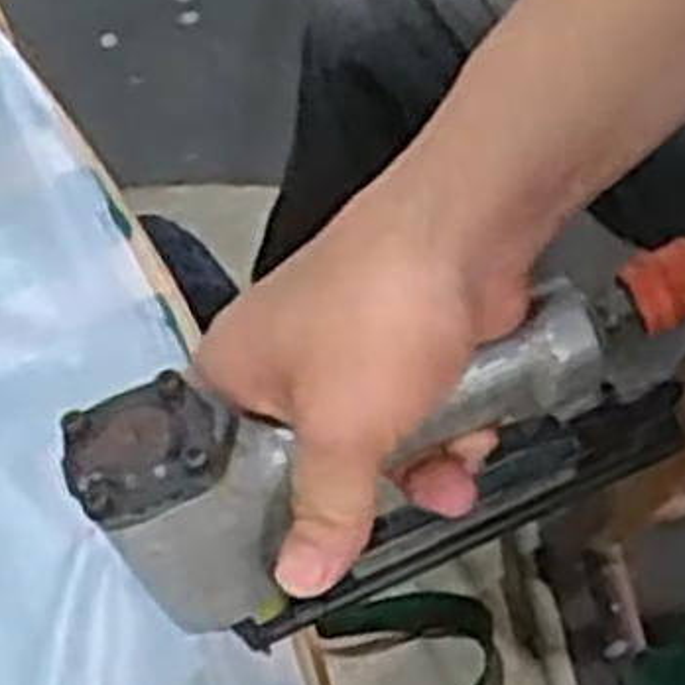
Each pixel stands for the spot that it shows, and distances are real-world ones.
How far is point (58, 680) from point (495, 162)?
10.94 inches

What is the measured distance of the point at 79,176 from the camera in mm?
685

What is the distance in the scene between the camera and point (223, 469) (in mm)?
443

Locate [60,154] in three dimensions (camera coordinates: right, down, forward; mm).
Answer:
(-131, -88, 694)

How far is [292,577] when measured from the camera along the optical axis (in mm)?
467

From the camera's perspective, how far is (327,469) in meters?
0.444

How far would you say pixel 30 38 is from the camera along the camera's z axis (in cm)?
128.2

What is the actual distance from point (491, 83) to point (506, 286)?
0.212ft

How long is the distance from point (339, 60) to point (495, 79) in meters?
0.272

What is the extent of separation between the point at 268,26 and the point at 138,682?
85.9cm

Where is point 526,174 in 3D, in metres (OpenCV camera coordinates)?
(0.053, -0.048, 0.417)

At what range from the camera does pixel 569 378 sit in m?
0.477

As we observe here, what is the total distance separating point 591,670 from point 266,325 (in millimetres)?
618

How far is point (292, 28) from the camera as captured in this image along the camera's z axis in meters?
1.320

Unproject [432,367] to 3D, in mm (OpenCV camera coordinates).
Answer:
(26, 7, 425)

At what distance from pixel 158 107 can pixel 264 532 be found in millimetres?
825

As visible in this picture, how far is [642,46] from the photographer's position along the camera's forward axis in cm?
40.8

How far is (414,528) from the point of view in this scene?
53.3 centimetres
